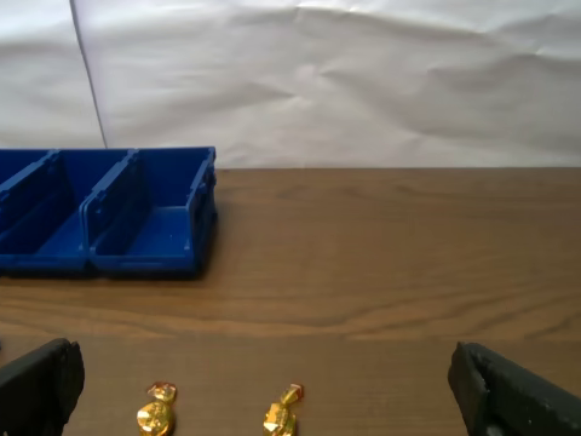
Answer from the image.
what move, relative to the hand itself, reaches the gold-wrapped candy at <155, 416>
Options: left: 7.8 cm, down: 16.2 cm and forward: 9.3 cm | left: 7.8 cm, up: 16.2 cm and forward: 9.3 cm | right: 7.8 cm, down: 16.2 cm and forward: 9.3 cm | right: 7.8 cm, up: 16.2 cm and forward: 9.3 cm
left: 7.8 cm, down: 16.2 cm and forward: 9.3 cm
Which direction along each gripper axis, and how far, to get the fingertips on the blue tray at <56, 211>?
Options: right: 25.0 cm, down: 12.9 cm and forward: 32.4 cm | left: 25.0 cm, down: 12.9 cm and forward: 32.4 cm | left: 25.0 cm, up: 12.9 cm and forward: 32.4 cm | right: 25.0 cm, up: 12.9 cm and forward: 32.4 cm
left: 25.0 cm, down: 12.9 cm and forward: 32.4 cm
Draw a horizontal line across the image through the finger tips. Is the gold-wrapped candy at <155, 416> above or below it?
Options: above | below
below
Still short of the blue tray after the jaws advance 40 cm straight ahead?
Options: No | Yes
No
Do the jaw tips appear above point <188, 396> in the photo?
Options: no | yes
yes
